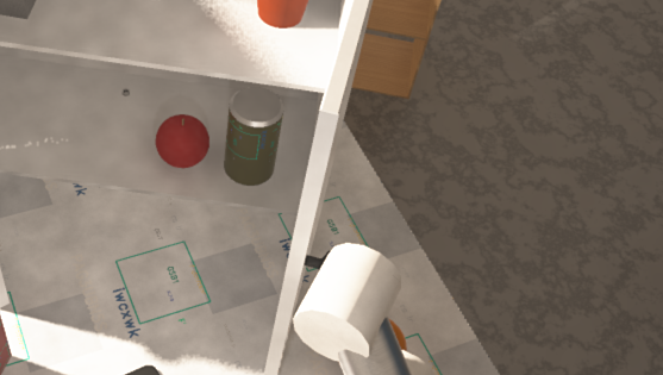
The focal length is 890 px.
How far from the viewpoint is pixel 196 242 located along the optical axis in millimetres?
1088

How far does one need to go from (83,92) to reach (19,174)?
160 mm

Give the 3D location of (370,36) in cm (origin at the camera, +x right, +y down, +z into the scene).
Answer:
(11.2, -43.5, 258.9)

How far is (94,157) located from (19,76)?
180mm

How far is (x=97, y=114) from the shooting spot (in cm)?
118.1

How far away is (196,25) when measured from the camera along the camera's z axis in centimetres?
98.9

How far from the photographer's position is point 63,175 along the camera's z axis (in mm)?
1110

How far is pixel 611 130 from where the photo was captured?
2505 millimetres

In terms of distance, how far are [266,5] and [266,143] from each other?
17.7cm

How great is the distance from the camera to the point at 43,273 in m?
1.027

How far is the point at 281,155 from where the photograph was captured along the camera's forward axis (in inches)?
46.71

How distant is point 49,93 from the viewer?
1191 millimetres

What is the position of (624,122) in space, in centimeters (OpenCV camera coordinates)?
(80.6, -18.0, 253.3)
